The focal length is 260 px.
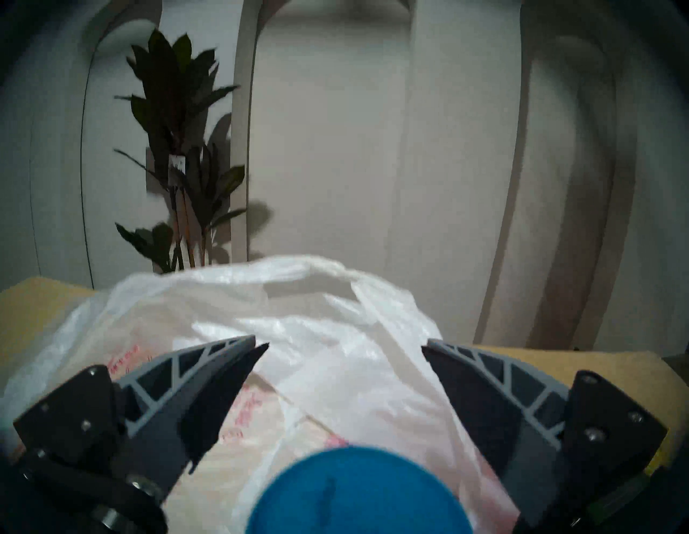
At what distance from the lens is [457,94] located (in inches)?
40.55

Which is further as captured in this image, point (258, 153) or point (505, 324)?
point (505, 324)

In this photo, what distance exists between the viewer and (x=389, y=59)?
3.838 ft

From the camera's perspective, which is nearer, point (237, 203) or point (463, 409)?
point (463, 409)

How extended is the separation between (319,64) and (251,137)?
1.674ft

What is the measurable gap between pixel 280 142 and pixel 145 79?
0.676m

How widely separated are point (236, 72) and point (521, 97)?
1.423 metres

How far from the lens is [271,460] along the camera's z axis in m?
0.169

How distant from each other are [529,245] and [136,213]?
7.611ft

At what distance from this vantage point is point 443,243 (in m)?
1.214

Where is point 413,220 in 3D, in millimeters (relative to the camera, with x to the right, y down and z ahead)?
(334, -219, 1196)

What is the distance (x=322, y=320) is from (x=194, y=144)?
1288mm

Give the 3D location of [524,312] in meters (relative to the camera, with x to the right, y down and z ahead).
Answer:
(1.100, 0.270, 1.459)

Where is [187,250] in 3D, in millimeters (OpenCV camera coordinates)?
(-736, -80, 1211)

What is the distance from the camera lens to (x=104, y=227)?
4.996 feet

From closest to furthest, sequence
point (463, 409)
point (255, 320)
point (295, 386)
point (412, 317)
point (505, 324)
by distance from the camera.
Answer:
point (463, 409) → point (412, 317) → point (295, 386) → point (255, 320) → point (505, 324)

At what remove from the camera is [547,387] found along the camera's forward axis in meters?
0.063

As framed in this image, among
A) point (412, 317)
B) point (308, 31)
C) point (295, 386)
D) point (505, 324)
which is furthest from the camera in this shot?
point (505, 324)

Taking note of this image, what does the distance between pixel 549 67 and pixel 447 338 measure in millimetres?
1575

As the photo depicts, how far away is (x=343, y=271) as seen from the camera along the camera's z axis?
0.229 metres

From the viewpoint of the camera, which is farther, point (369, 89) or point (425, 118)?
point (369, 89)

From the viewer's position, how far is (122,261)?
157.5cm

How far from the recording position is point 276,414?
210 millimetres
